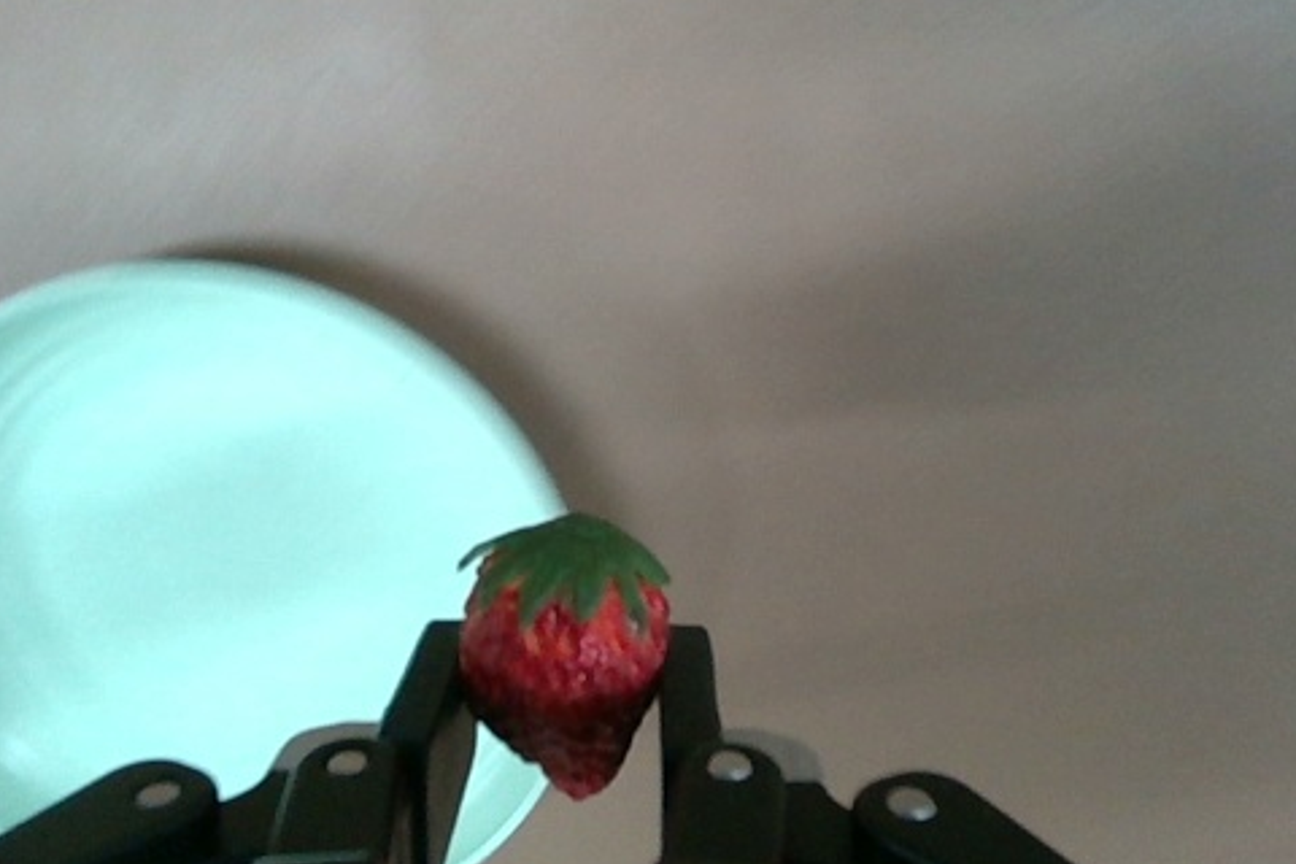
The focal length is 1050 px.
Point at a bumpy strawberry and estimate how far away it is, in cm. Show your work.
Pixel: (560, 654)
Endpoints: (565, 517), (565, 792)
Size in the image = 792 - 517 = 275 px
Actual size ≈ 3.8 cm
Distance from the camera = focal length · actual size / size in the image = 1050 · 3.8 / 275 = 14.5 cm
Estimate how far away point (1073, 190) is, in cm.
26.4
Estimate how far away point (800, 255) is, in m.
0.270
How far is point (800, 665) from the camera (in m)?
0.302
